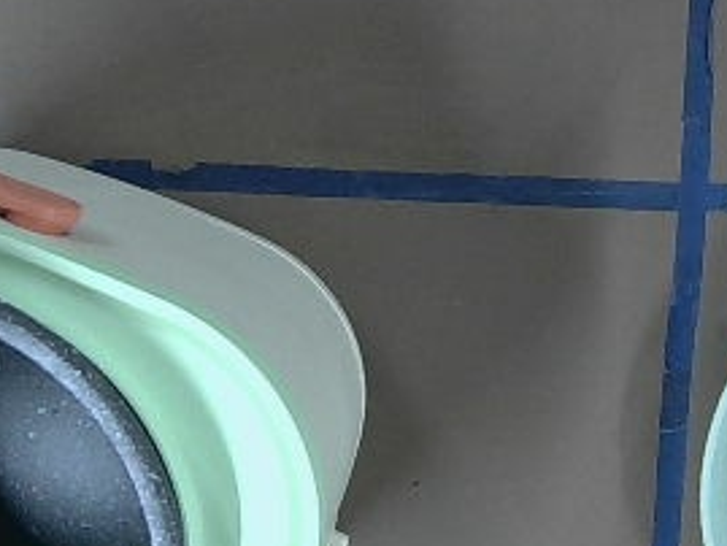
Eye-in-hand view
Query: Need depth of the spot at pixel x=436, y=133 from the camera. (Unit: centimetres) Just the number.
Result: 43.8
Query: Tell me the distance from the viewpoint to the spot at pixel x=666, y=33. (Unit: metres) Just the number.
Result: 0.422
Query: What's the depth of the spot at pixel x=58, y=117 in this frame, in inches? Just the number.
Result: 17.9
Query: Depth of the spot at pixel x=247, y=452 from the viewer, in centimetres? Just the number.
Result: 28.0
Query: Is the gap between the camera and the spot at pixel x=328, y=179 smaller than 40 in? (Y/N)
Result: Y
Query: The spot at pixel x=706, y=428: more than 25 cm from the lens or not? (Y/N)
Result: Y
